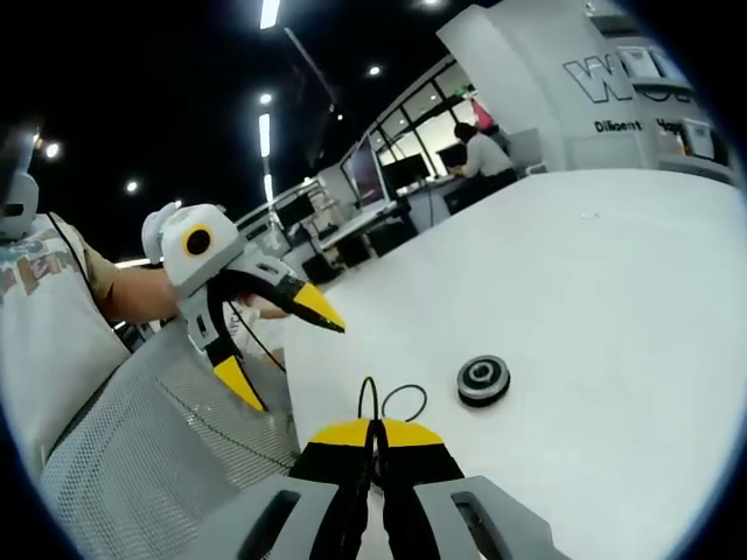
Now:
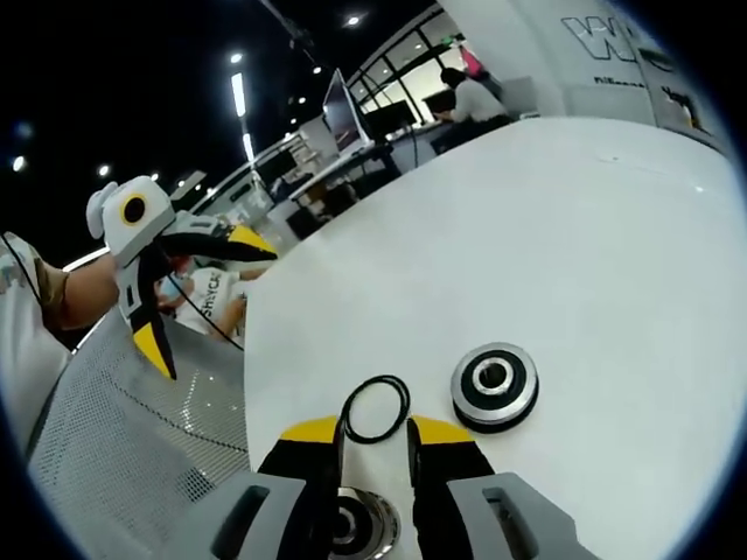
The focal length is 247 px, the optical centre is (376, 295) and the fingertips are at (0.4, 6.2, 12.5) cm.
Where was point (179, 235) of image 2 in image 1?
[245, 275]
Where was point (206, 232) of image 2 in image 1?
[272, 282]
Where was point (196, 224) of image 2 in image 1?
[263, 267]
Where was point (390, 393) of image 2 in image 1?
[411, 394]
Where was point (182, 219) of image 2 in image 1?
[250, 255]
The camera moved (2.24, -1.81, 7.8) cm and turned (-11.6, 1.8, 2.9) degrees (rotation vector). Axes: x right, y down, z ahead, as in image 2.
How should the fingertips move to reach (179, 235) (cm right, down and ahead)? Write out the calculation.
Match in image 1: (245, 275)
Lens distortion: too large to triangulate
Depth by eye ≈ 17.0 cm
Right of the camera ≈ -18.3 cm
Down from the camera ≈ -5.6 cm
Offset = (right, down, depth) − fingertips = (-18.3, -5.6, 17.0) − (0.4, 6.2, 12.5) = (-18.7, -11.8, 4.5) cm
If I closed now, would that point be between the fingertips? no
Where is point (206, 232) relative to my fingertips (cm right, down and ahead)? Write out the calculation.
Match in image 1: (272, 282)
Lens distortion: too large to triangulate
Depth by eye ≈ 17.7 cm
Right of the camera ≈ -15.2 cm
Down from the camera ≈ -5.6 cm
Offset = (right, down, depth) − fingertips = (-15.2, -5.6, 17.7) − (0.4, 6.2, 12.5) = (-15.6, -11.8, 5.2) cm
If I closed now, would that point be between the fingertips? no
